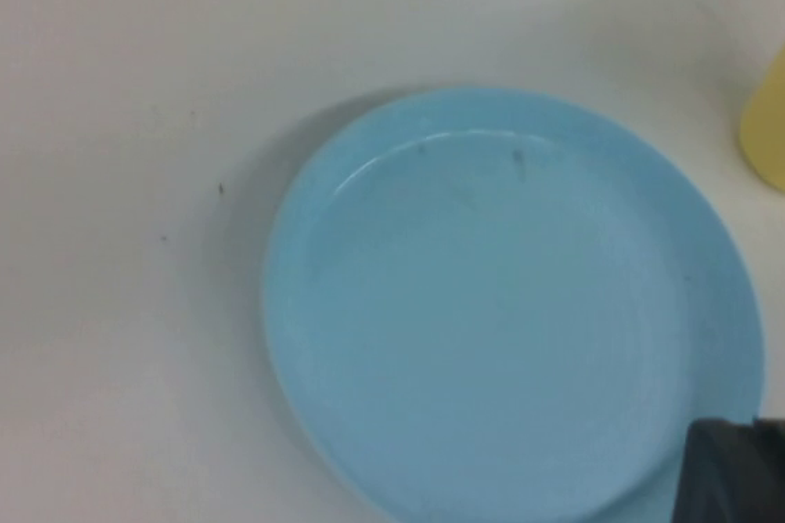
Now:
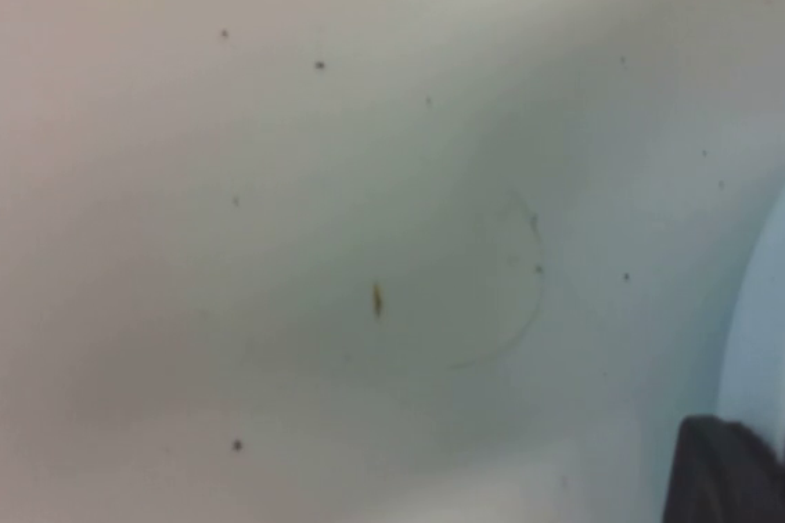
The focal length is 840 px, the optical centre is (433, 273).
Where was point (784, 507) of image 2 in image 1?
on the gripper
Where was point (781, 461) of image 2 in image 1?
on the gripper
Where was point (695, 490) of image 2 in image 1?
on the gripper
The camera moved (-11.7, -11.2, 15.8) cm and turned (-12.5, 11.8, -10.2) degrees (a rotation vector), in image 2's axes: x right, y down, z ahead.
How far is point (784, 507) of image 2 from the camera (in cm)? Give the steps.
In image 1: it moves with the camera, so can't triangulate
Estimated depth: about 8.9 cm
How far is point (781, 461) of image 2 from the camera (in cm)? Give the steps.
In image 1: it moves with the camera, so can't triangulate
Estimated depth: about 10.4 cm
